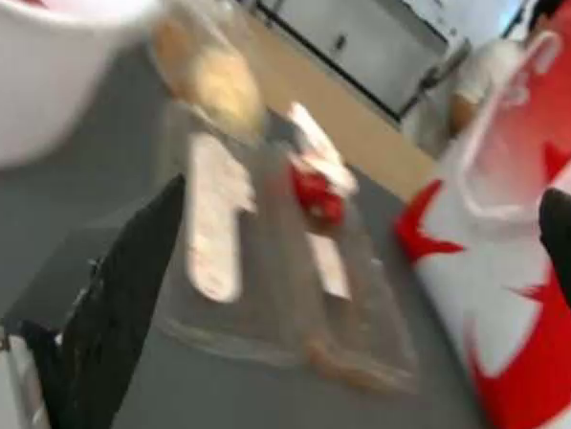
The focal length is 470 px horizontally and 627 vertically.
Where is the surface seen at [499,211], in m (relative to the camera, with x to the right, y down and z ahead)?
(0.190, -0.002, 0.396)

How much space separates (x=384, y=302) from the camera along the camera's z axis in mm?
450

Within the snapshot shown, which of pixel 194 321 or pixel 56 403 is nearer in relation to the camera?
pixel 56 403

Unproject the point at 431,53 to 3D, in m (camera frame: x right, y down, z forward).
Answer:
(1.129, -0.930, 3.474)

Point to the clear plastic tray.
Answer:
(277,281)

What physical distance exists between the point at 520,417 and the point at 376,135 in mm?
480

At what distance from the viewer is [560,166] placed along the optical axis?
37.0cm

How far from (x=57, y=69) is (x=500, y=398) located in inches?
15.79

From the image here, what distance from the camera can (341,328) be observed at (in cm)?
38.7

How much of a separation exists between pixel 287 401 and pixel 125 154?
179mm

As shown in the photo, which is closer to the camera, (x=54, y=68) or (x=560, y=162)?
(x=54, y=68)

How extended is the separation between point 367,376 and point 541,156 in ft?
0.688

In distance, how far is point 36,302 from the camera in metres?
0.085

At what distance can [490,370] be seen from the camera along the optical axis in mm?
426

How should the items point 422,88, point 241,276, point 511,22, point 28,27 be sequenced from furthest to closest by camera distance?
point 511,22, point 422,88, point 241,276, point 28,27

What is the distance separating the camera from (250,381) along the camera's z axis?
0.299 m

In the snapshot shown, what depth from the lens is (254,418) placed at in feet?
0.932

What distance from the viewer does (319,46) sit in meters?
3.286
